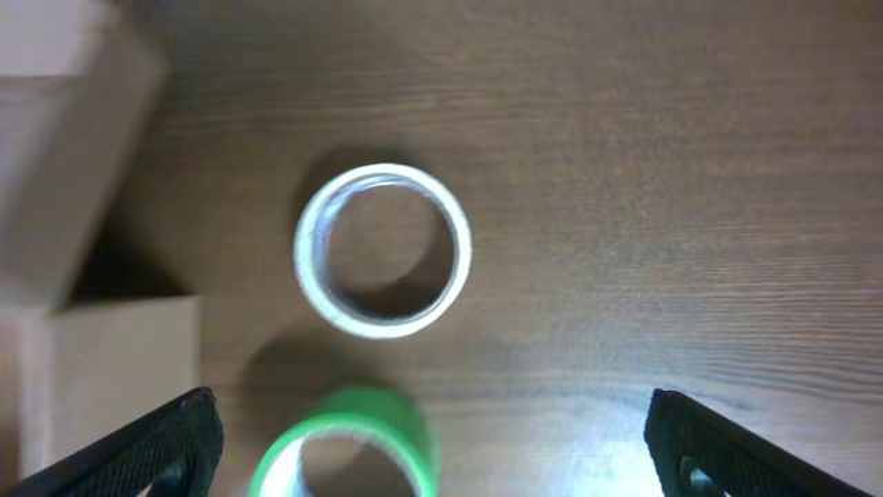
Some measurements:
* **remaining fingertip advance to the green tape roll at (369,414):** 3.7 inches
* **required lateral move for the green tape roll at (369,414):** Left
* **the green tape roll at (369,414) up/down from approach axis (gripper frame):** Down by 3.8 inches
